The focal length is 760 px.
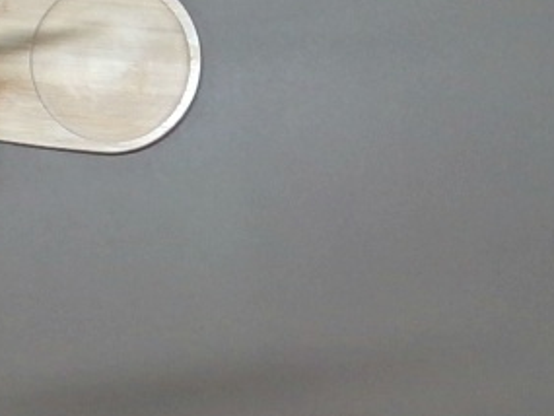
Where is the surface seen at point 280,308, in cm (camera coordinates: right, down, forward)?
(0.2, 7.9, 58.9)

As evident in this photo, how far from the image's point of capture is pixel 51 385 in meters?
0.57

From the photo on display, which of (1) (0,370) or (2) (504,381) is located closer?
(1) (0,370)

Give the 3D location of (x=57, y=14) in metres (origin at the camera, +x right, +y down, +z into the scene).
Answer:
(-0.167, -0.146, 0.567)

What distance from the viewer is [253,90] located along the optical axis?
1.923 feet

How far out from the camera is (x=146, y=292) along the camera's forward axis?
0.58 m

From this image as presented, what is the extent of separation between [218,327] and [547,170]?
0.28m

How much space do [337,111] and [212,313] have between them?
0.600ft

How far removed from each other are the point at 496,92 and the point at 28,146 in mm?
362

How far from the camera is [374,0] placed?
23.42 inches

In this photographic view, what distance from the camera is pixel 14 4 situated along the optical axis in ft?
1.85

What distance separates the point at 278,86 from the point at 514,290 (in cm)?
24.3

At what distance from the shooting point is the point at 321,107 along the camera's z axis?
23.28 inches

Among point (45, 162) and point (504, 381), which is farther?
point (504, 381)

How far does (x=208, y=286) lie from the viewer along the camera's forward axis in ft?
1.91

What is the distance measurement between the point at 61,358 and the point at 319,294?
209 millimetres

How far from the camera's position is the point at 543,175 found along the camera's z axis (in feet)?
2.00

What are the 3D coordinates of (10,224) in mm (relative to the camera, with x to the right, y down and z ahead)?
(-207, 12, 567)

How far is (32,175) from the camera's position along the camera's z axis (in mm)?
569

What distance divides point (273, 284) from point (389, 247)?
3.74 inches
